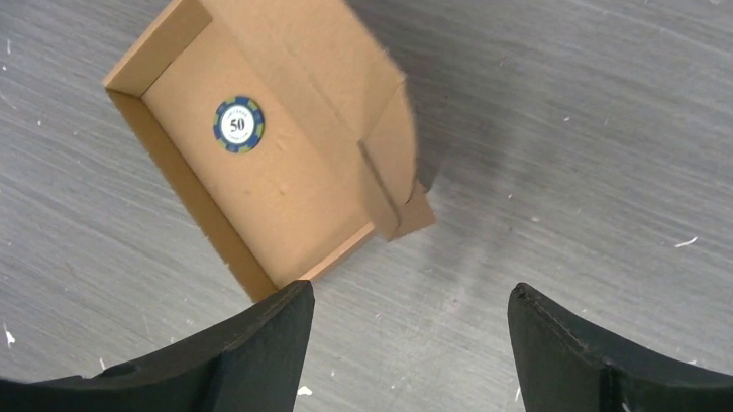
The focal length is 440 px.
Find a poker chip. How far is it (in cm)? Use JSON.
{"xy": [237, 118], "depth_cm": 31.1}
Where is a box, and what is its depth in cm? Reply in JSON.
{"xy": [291, 197], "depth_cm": 30.9}
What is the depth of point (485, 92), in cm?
27.6
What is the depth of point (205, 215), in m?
0.306
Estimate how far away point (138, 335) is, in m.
0.348
